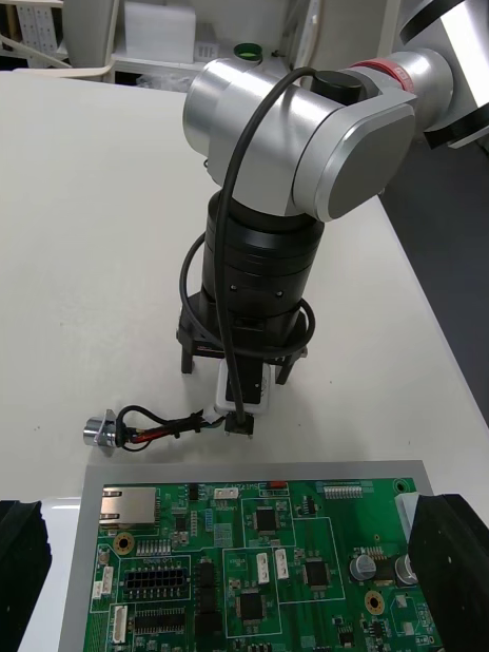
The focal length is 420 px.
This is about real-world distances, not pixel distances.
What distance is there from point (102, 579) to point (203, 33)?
9.273 ft

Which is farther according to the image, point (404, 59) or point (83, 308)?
point (83, 308)

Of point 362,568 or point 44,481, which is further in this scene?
point 44,481

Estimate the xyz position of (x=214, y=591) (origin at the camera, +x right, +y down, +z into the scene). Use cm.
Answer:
(-1.3, 11.9, 18.4)

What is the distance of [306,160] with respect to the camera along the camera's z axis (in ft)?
0.770

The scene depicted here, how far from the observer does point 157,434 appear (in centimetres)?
36.2

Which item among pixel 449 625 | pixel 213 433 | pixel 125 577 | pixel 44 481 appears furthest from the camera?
pixel 213 433

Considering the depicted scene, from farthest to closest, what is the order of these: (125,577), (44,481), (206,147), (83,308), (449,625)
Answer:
(83,308) → (44,481) → (206,147) → (125,577) → (449,625)

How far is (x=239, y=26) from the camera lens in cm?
238.0

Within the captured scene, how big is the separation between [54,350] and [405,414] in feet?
1.250

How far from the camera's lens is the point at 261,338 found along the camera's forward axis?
335mm

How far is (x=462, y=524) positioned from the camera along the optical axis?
0.089 m

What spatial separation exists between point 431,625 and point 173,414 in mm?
278

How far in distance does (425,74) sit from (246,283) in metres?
0.200

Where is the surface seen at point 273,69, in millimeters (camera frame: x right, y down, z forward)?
(172, -1526, 2434)

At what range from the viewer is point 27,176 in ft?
1.957

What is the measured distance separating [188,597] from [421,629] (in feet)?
0.356

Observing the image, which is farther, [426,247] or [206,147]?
[426,247]

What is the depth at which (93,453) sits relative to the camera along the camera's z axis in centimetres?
37.9

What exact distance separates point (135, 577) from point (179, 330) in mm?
218

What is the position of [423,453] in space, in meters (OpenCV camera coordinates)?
(0.183, 0.131, 0.424)

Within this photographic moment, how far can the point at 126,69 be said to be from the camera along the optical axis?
229.6cm

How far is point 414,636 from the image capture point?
0.188 metres
